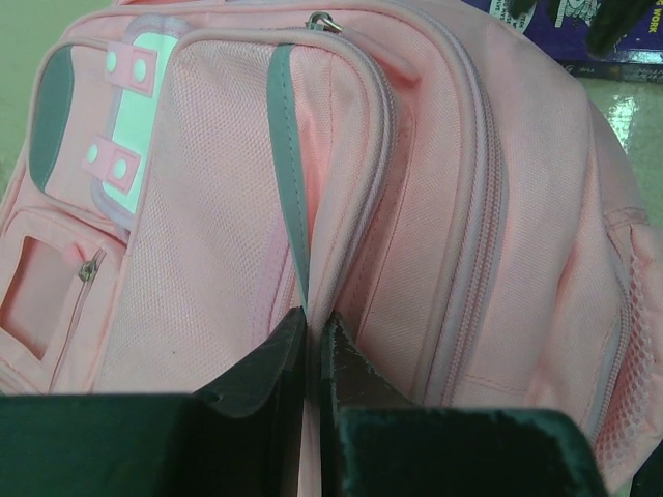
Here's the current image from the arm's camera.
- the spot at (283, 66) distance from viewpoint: 14.5 centimetres.
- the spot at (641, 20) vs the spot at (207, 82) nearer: The spot at (207, 82).
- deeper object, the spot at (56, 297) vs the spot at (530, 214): The spot at (56, 297).
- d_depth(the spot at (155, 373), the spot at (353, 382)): 10.4 centimetres.
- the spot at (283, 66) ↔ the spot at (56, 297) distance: 26.4 centimetres.
